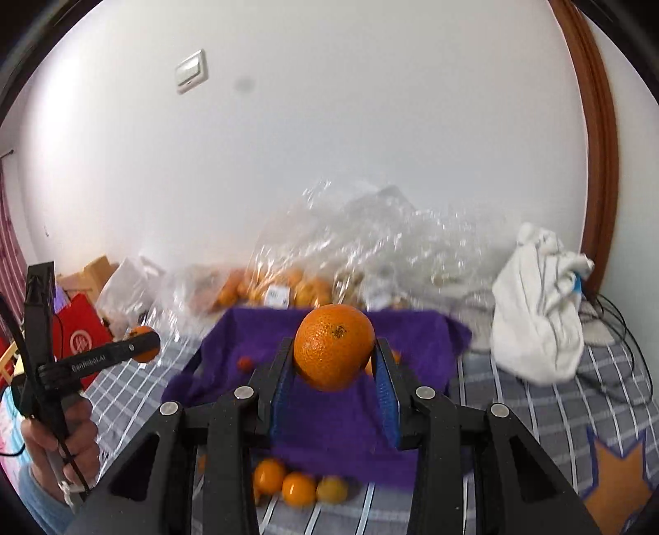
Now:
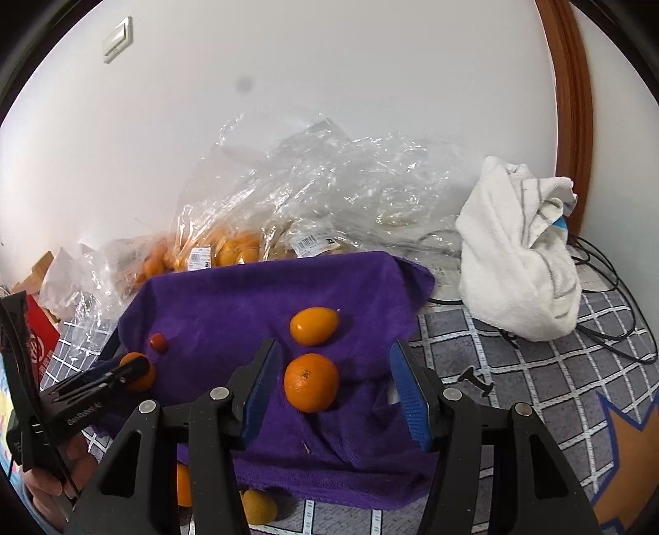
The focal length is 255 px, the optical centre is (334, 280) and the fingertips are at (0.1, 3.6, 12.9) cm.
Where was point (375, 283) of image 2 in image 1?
[428, 334]
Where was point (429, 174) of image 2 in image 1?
[475, 243]
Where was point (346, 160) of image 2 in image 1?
[409, 228]
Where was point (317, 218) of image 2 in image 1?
[384, 275]
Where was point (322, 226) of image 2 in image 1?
[388, 283]
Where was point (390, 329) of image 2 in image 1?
[437, 370]
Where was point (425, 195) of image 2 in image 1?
[470, 261]
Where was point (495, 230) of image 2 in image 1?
[519, 299]
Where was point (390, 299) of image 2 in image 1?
[438, 348]
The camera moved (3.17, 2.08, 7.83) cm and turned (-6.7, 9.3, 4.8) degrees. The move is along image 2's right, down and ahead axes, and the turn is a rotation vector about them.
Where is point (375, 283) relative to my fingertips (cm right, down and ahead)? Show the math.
In image 1: (428, 334)
Lens distortion: too large to triangulate
Depth ≈ 23.6 cm
Right of the camera = (x − centre x) × depth / focal length = (375 − 334) × 23.6 / 255 = 3.8 cm
Down from the camera = (y − centre y) × depth / focal length = (283 − 280) × 23.6 / 255 = 0.3 cm
Offset = (right, down, depth) − fingertips = (3.8, 0.3, 23.6) − (0.1, 3.6, 12.9) = (3.7, -3.3, 10.7) cm
Between the fingers? no
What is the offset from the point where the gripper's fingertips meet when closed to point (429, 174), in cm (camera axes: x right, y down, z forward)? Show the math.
In image 1: (475, 243)
Lens distortion: too large to triangulate
Depth ≈ 29.1 cm
Right of the camera ≈ 12.3 cm
Down from the camera ≈ -13.8 cm
Offset = (right, down, depth) − fingertips = (12.3, -13.8, 29.1) − (0.1, 3.6, 12.9) = (12.2, -17.4, 16.2) cm
Between the fingers? no
